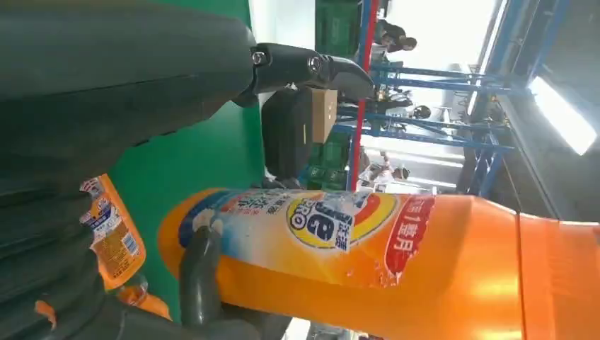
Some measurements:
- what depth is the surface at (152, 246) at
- ~510 mm
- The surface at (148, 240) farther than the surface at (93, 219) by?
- ~174 mm
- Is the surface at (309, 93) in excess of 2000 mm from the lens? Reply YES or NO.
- NO
